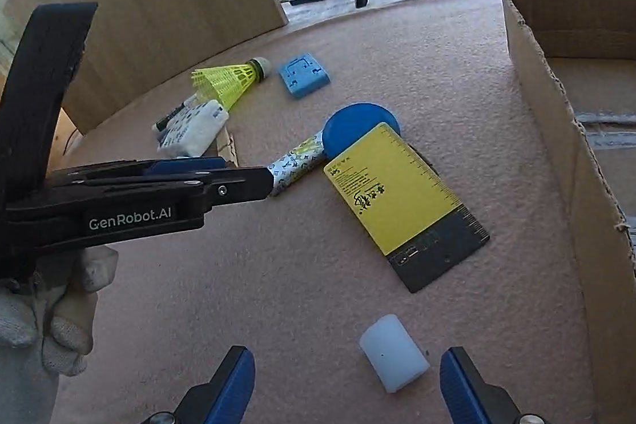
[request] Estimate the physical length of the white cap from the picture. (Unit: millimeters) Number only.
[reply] 31
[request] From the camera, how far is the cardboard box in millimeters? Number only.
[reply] 86
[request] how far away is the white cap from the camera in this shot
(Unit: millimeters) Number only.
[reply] 146
